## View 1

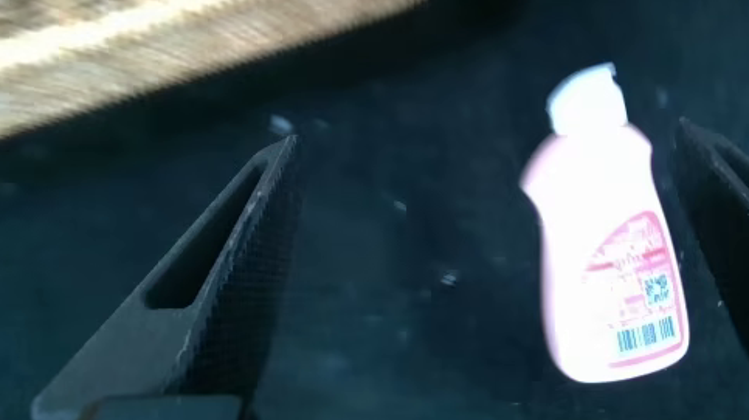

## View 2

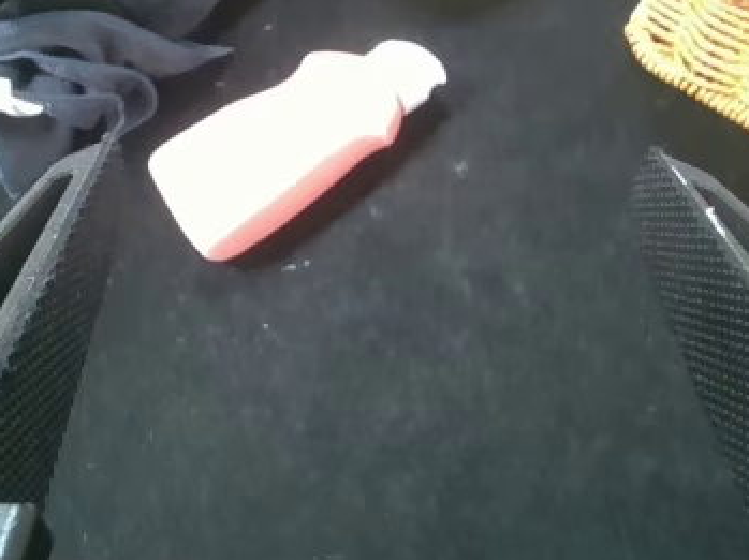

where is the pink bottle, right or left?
left

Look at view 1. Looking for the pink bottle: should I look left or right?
right

